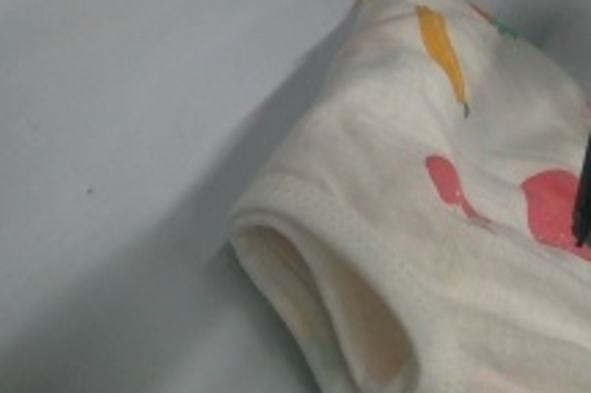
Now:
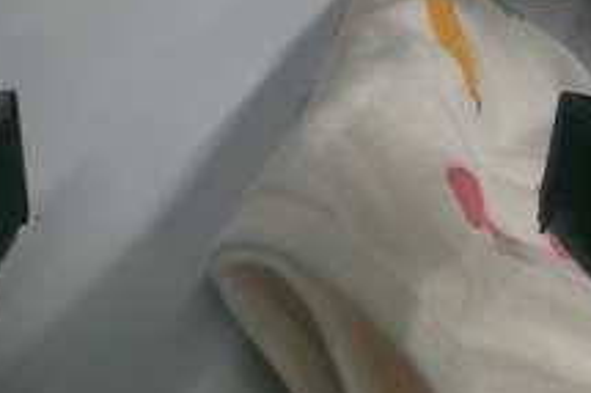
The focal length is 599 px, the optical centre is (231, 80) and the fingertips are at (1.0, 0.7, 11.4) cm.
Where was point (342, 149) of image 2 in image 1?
[336, 137]
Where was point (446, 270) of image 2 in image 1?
[419, 234]
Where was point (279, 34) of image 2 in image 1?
[292, 48]
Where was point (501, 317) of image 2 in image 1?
[468, 275]
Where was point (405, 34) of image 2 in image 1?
[398, 47]
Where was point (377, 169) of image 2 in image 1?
[365, 153]
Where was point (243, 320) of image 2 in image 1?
[253, 274]
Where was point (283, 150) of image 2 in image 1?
[290, 137]
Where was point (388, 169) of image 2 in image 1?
[374, 153]
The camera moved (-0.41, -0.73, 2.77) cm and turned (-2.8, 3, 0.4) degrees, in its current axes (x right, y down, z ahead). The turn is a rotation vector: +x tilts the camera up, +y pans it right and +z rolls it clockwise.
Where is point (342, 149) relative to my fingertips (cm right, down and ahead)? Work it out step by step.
In image 1: (336, 137)
Lens distortion: small
With the camera's turn undone = (336, 137) rotated by (2.8, -3, -0.4) degrees = (304, 107)
Disparity in y = 107 - 149 = -42 px
Pixels from centre = 107 - 80 = 27 px
Depth = (focal length * move down - pixels from centre * move ahead) / disparity = (599 * (-0.73) - 27 * 2.77) / (-42) = (-437.27 - 74.79) / (-42) = -512.06 / (-42) = 12.2 cm
Right of the camera = (x - centre x) * depth / focal length = (342 - 231) * 12.2 / 599 = 2.3 cm
Down from the camera = (y - centre y) * depth / focal length = (149 - 80) * 12.2 / 599 = 1.4 cm
Offset = (right, down, depth) - fingertips = (2.3, 1.4, 12.2) - (1.0, 0.7, 11.4) = (1.3, 0.7, 0.8) cm
Between the fingers? maybe
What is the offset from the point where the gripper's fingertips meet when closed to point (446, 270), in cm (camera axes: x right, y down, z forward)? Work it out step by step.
In image 1: (419, 234)
Lens distortion: small
With the camera's turn undone = (419, 234) rotated by (2.8, -3, -0.4) degrees = (384, 200)
Disparity in y = 200 - 270 = -70 px
Pixels from centre = 200 - 80 = 120 px
Depth = (focal length * move down - pixels from centre * move ahead) / disparity = (599 * (-0.73) - 120 * 2.77) / (-70) = (-437.27 - 332.4) / (-70) = -769.67 / (-70) = 11.0 cm
Right of the camera = (x - centre x) * depth / focal length = (446 - 231) * 11.0 / 599 = 3.9 cm
Down from the camera = (y - centre y) * depth / focal length = (270 - 80) * 11.0 / 599 = 3.5 cm
Offset = (right, down, depth) - fingertips = (3.9, 3.5, 11.0) - (1.0, 0.7, 11.4) = (2.9, 2.8, -0.4) cm
Between the fingers? no
